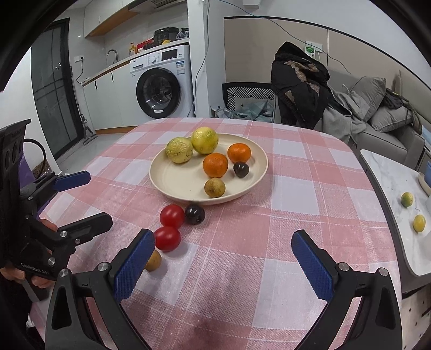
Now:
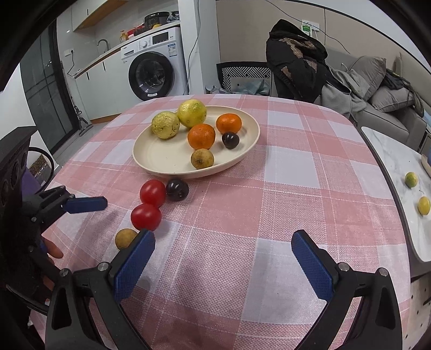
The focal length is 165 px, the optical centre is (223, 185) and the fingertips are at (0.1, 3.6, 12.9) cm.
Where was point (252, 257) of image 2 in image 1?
[261, 274]
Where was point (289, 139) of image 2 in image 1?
[293, 169]
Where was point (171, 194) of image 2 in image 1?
[190, 218]
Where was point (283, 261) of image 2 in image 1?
[287, 278]
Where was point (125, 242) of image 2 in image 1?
[152, 264]
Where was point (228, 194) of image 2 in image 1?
[239, 220]
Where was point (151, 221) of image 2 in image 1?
[172, 242]
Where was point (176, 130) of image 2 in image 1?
[190, 156]
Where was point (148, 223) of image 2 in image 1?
[169, 244]
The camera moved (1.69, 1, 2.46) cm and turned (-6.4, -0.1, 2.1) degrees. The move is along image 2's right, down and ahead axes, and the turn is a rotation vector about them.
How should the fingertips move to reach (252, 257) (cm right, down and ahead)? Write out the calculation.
Same point in image 1: (261, 274)
Lens distortion: too large to triangulate
Depth by eye ~ 13.2 cm
Right of the camera ~ 2.5 cm
Down from the camera ~ 6.2 cm
From the fingertips = (right, down, depth) - fingertips = (2.5, 6.2, 13.2) - (0.1, 3.6, 12.9) = (2.4, 2.6, 0.3) cm
Between the fingers? no
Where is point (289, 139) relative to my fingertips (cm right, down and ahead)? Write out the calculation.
Same point in image 1: (293, 169)
Lens distortion: small
Without the rotation = (293, 169) rotated by (6.4, 0.1, -2.1) degrees = (294, 147)
Shift in y = 147 - 139 = 8 px, too small to triangulate
Depth by eye ~ 24.5 cm
Right of the camera ~ 10.7 cm
Down from the camera ~ -7.5 cm
From the fingertips = (right, down, depth) - fingertips = (10.7, -7.5, 24.5) - (0.1, 3.6, 12.9) = (10.6, -11.1, 11.6) cm
Between the fingers? no
